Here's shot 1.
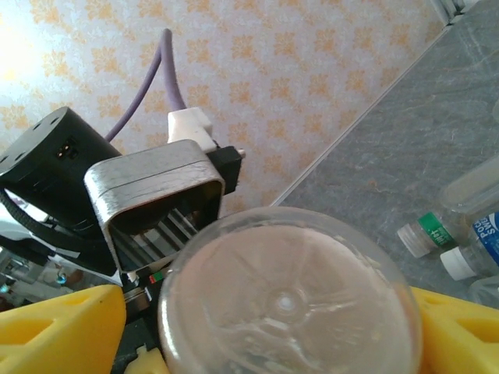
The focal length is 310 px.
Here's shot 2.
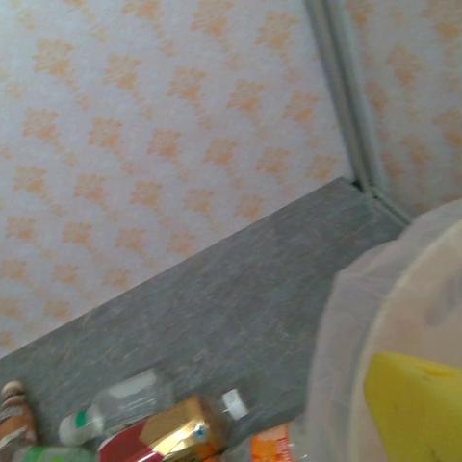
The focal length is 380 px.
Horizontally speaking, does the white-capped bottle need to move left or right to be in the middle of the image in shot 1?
left
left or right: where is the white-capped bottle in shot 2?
left
